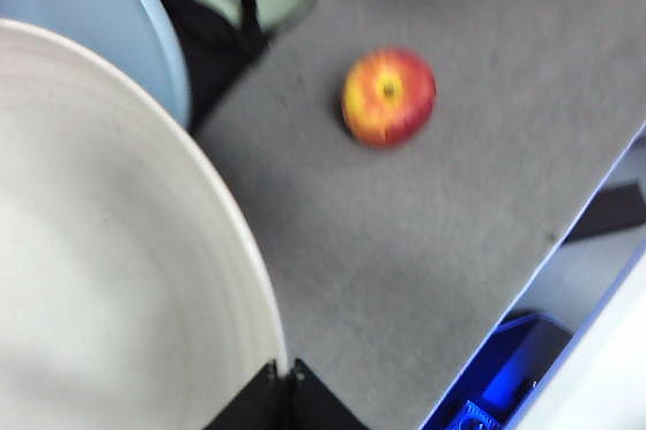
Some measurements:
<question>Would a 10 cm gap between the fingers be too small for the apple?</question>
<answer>No.</answer>
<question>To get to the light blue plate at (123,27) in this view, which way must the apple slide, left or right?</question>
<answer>Left.</answer>
